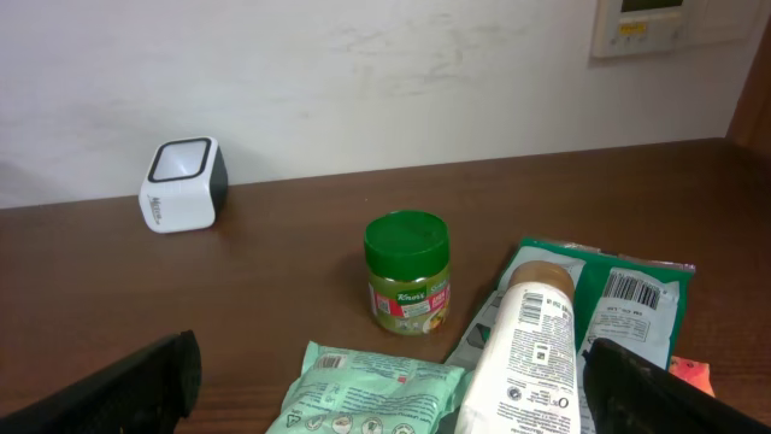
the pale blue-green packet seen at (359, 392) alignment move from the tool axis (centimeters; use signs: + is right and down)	-1.5, 12.9
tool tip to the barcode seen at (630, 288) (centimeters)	28.2
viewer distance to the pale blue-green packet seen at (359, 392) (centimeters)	24.2
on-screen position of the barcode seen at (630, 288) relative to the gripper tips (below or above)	above
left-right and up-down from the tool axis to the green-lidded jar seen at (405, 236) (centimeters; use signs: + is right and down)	1.6, 6.6
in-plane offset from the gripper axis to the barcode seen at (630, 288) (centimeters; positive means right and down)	19.1, 10.5
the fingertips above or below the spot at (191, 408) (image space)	above
